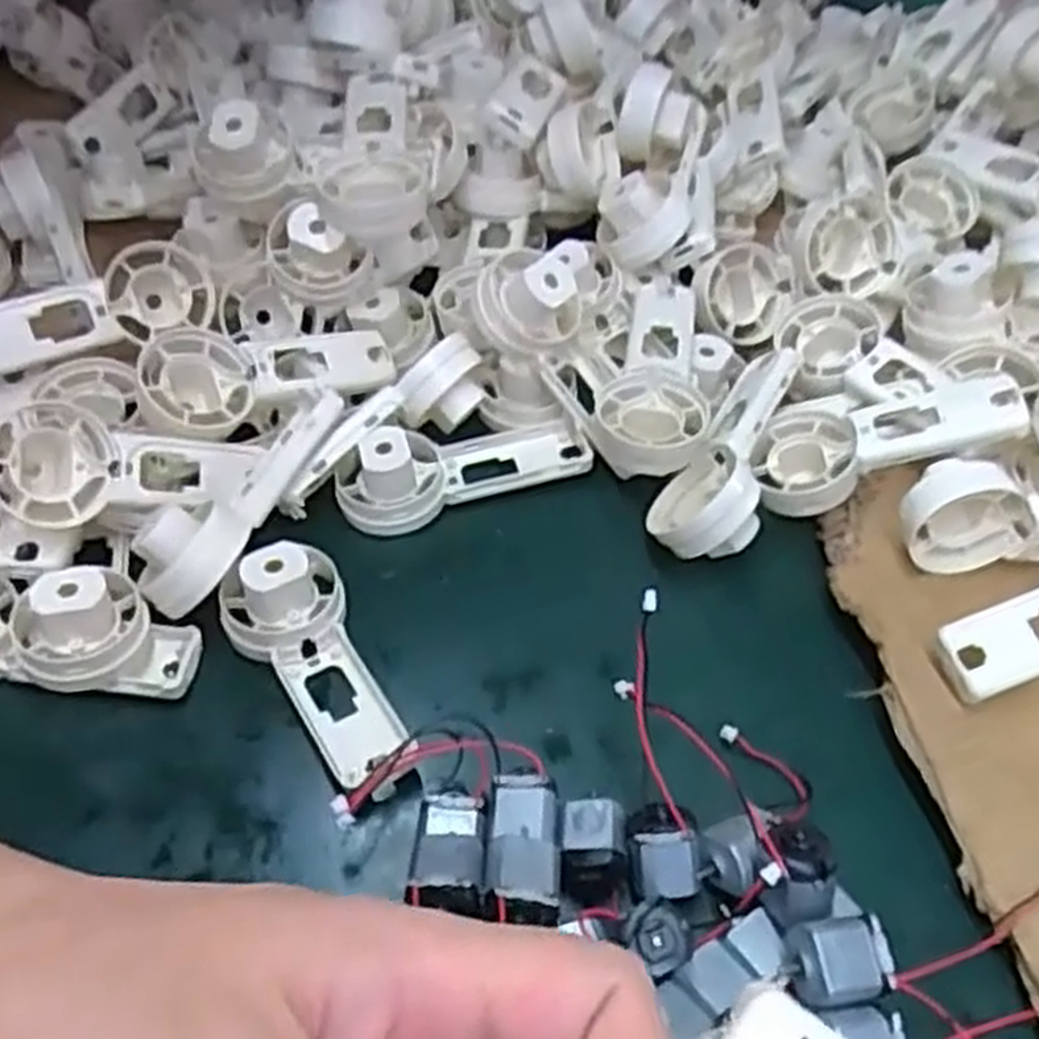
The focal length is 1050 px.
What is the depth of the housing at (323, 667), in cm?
32.3
